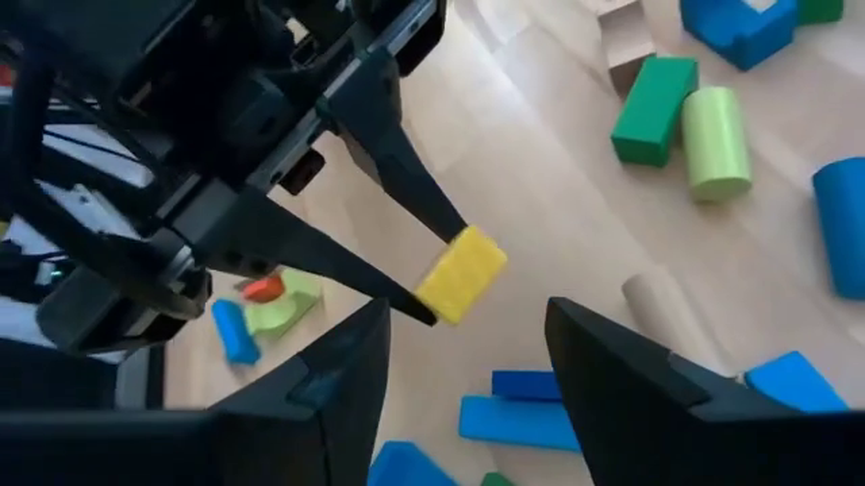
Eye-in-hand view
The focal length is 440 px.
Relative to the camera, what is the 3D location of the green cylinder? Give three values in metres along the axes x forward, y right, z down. (0.241, 0.156, -0.059)
